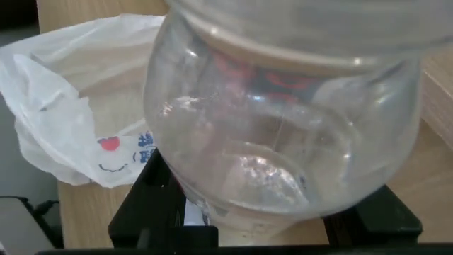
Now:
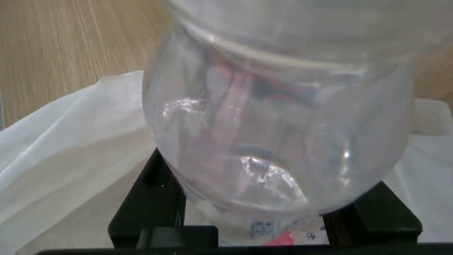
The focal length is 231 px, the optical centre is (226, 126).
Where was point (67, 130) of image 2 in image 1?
[107, 35]
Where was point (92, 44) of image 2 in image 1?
[110, 16]
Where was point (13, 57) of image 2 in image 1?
[58, 13]
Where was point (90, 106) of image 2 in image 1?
[120, 28]
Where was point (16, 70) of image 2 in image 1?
[60, 21]
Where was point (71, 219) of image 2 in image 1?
[90, 93]
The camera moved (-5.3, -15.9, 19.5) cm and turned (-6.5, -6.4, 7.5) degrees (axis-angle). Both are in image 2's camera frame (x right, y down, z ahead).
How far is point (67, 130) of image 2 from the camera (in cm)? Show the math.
Match in image 1: (107, 35)
Lens distortion: small
With the camera's turn undone = (107, 35) rotated by (6.5, 6.4, -7.5) degrees = (121, 24)
Disparity in y = 24 - 130 = -106 px
Pixels from centre = 24 - 126 = -102 px
Depth = (focal length · move down - pixels from centre · move ahead) / disparity = (231 · (-15.9) - (-102) · 19.5) / (-106) = (-3672.9 - (-1989)) / (-106) = -1683.9 / (-106) = 15.9 cm
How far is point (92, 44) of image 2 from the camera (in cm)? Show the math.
Match in image 1: (110, 16)
Lens distortion: small
With the camera's turn undone = (110, 16) rotated by (6.5, 6.4, -7.5) degrees = (120, 4)
Disparity in y = 4 - 44 = -40 px
Pixels from centre = 4 - 126 = -122 px
Depth = (focal length · move down - pixels from centre · move ahead) / disparity = (231 · (-15.9) - (-122) · 19.5) / (-40) = (-3672.9 - (-2379)) / (-40) = -1293.9 / (-40) = 32.3 cm
